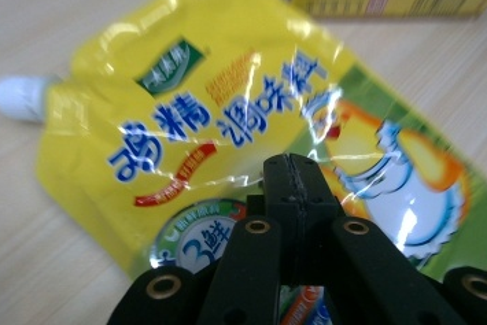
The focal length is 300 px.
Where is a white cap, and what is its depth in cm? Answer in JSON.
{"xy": [18, 91], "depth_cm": 13.2}
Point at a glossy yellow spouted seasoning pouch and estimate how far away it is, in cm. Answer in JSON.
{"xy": [211, 85], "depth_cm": 12.7}
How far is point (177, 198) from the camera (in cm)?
10.5
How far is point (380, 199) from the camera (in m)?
0.11
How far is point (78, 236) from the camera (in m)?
0.13
